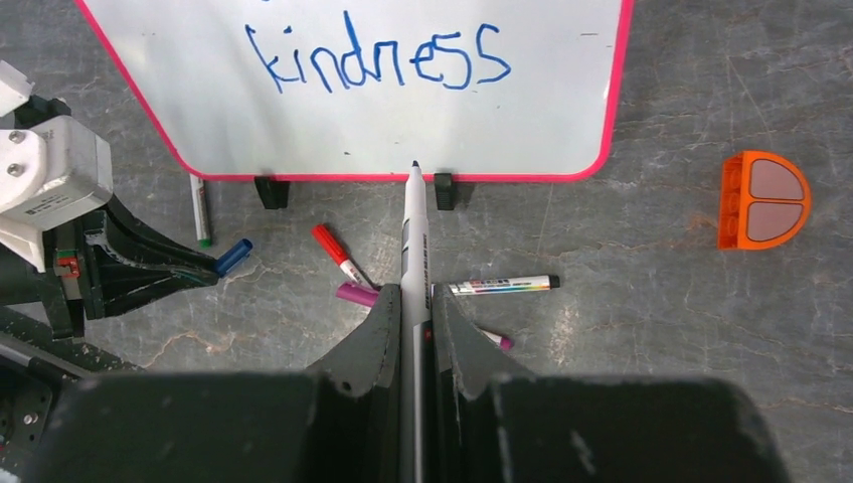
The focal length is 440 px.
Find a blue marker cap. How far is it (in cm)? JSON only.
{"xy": [235, 256], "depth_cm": 34.5}
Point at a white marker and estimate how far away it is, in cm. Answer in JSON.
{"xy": [415, 291], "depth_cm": 12.3}
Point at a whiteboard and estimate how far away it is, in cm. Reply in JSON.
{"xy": [297, 90], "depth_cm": 30.5}
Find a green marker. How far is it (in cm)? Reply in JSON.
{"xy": [199, 200], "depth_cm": 40.0}
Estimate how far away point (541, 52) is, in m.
0.250
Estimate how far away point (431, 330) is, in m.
0.097
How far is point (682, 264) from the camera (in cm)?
31.0
